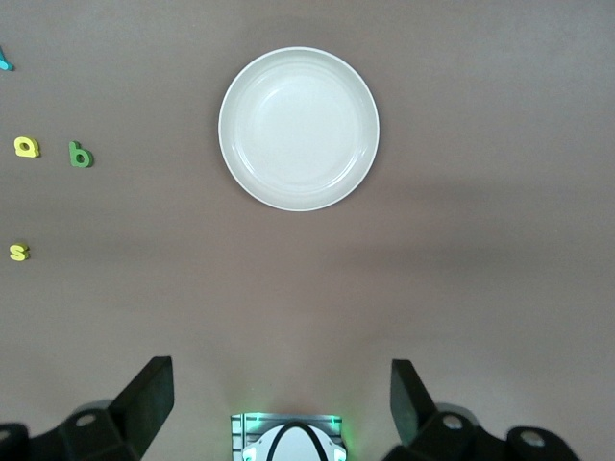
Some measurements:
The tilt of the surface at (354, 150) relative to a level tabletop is 21°.
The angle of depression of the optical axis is 70°.
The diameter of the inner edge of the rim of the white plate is 7.3 in.
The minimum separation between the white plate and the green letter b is 6.8 in.
